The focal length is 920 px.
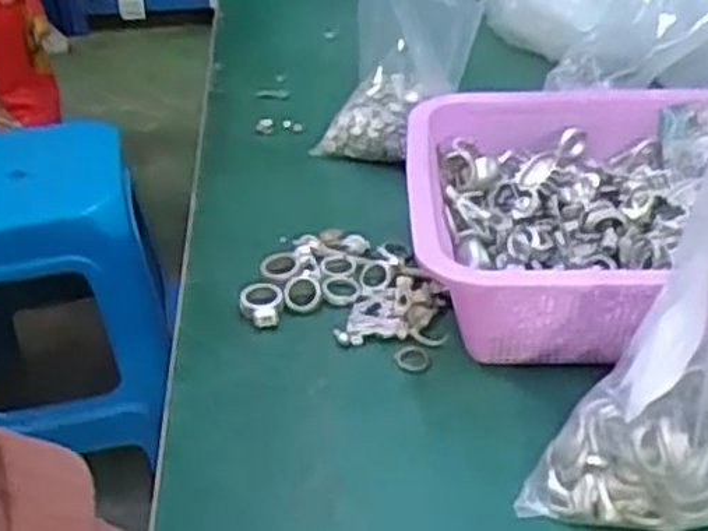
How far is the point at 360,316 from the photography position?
1.808 ft

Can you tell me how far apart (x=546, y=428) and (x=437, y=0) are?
1.013ft

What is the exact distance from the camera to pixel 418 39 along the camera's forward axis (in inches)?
26.59

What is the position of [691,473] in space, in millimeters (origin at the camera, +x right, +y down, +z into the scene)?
(135, 83, 372)

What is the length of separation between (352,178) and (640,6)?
11.57 inches

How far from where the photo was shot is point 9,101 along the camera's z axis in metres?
1.97

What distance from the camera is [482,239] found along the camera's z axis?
56.5 centimetres

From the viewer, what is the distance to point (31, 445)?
31.8cm

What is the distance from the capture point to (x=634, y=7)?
0.79 metres

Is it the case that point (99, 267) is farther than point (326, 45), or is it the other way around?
point (99, 267)

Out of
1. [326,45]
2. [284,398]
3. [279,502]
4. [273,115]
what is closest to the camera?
[279,502]

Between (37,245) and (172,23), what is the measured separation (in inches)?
68.64

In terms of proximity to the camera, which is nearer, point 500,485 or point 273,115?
point 500,485

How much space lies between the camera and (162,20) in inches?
109.05

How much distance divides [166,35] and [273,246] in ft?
7.57

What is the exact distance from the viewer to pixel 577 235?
0.57 metres

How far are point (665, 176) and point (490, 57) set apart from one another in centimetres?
35.9

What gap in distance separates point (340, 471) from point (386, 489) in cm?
2.5

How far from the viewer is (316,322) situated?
0.55 m

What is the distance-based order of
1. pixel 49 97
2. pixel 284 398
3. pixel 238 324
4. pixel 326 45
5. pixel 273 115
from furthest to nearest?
pixel 49 97 > pixel 326 45 > pixel 273 115 > pixel 238 324 > pixel 284 398

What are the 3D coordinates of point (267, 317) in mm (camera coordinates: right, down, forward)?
(-51, 31, 545)

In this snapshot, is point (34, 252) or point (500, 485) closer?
point (500, 485)

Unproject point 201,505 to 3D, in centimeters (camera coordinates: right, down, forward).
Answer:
(-7.2, 11.3, 43.6)
